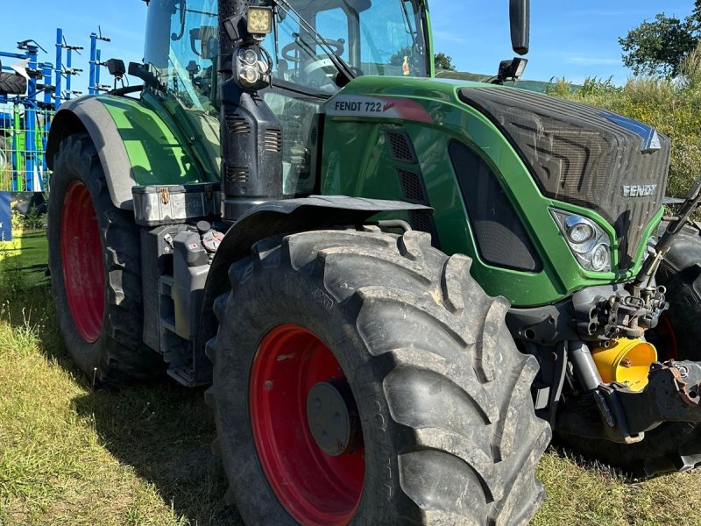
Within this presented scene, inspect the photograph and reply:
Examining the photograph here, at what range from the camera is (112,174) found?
11.7 feet

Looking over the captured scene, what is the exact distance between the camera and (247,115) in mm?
2914

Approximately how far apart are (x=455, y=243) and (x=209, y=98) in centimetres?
175

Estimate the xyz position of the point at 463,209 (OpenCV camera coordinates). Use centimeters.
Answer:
(44, -21, 256)

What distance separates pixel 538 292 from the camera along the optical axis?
2426mm

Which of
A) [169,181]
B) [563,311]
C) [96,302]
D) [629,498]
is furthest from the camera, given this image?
[96,302]

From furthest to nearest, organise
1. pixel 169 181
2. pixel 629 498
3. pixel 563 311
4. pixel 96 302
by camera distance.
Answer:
pixel 96 302 → pixel 169 181 → pixel 629 498 → pixel 563 311

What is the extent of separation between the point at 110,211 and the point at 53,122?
4.23 feet

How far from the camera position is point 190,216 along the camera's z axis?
338cm

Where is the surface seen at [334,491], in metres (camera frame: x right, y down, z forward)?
(-0.06, 0.90, 2.59)

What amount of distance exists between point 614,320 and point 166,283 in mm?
2077

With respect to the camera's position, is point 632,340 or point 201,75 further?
point 201,75

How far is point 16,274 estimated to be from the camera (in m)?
5.77

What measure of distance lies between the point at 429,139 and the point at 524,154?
1.33 feet

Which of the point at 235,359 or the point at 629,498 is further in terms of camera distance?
the point at 629,498

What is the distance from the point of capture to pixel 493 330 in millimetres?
2014

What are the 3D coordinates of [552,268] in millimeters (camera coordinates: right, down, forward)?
(738, 21, 2404)

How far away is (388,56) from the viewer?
3760mm

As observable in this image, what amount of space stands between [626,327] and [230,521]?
1.76m

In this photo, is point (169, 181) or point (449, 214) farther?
point (169, 181)

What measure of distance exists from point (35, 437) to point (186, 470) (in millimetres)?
822

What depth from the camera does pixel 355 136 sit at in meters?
2.96

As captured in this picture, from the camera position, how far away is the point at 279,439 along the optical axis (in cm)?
265
